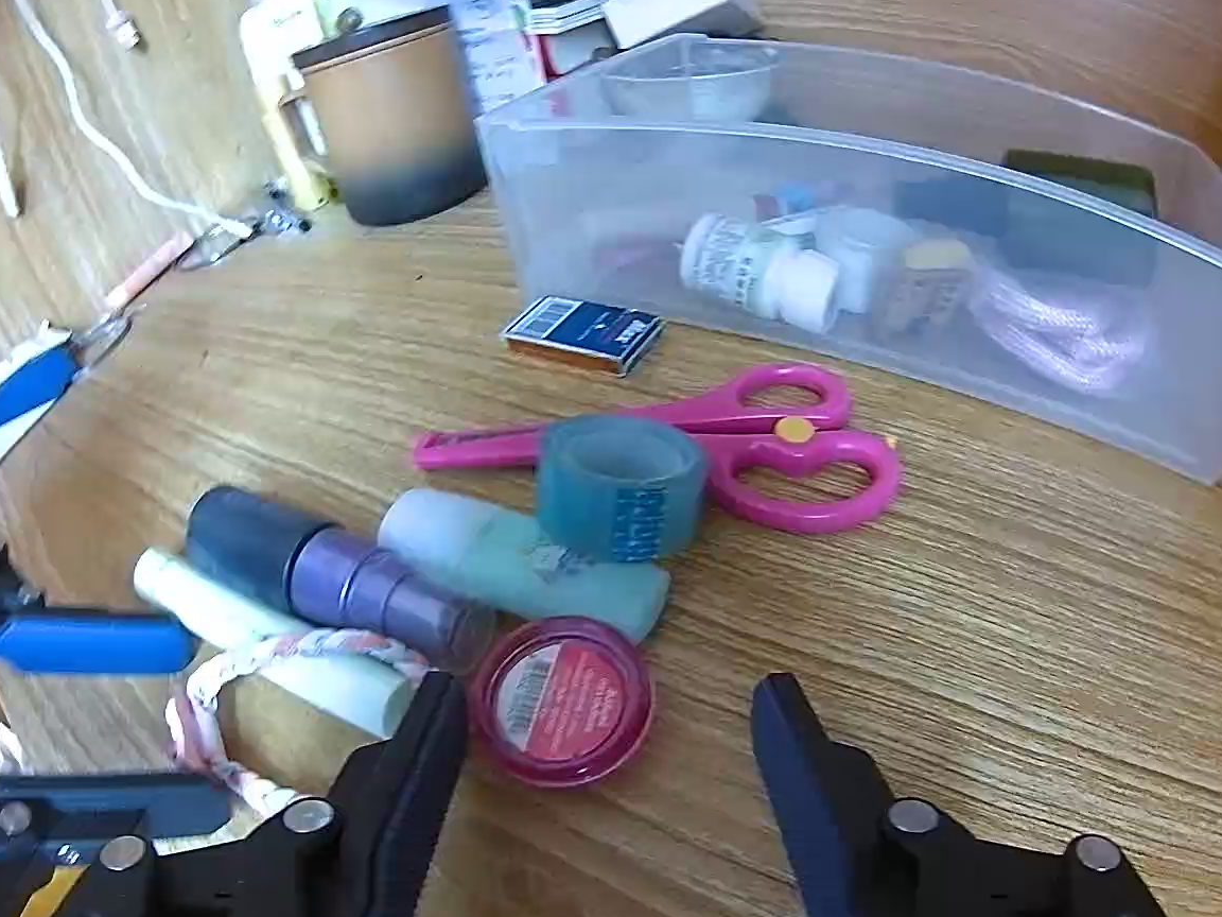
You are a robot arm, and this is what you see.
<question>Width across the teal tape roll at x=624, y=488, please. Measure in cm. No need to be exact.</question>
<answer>4 cm</answer>
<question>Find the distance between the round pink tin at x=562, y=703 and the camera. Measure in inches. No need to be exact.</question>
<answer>5 in</answer>
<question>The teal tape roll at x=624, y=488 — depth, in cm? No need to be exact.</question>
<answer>13 cm</answer>
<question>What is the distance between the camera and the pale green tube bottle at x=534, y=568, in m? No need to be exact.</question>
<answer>0.14 m</answer>
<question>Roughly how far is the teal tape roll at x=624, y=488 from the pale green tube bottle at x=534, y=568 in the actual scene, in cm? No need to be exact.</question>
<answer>3 cm</answer>
